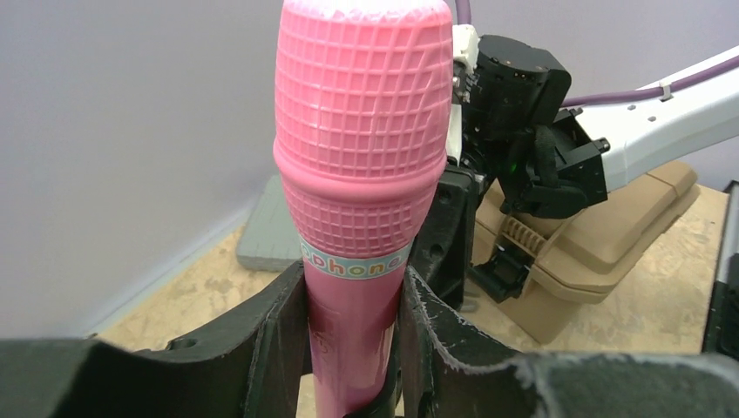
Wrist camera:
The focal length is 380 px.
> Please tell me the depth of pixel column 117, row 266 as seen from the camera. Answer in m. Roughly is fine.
0.57m
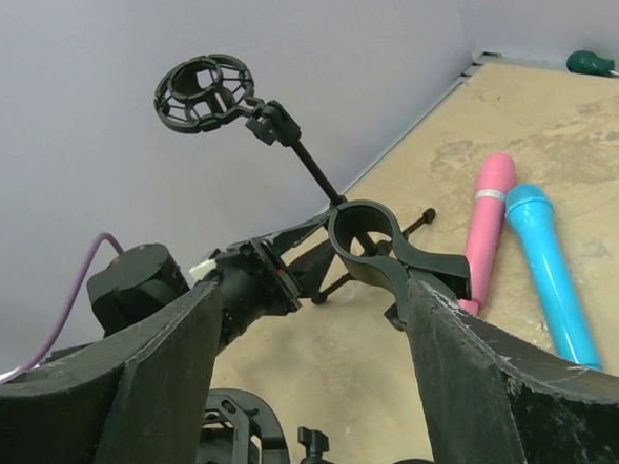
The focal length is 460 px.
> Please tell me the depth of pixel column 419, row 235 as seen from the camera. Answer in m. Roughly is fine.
0.59m
